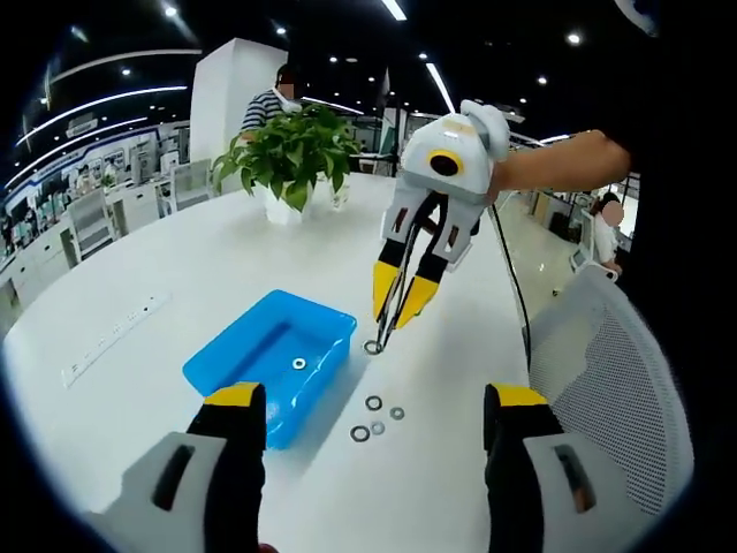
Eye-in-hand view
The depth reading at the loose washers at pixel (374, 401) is twenty-three centimetres.
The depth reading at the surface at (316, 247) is fifty-four centimetres.
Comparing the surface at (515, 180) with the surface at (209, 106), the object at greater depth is the surface at (209, 106).
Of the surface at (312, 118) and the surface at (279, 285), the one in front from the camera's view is the surface at (279, 285).
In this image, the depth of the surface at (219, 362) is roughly twenty-one centimetres.
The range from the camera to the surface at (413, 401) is twenty-four centimetres.
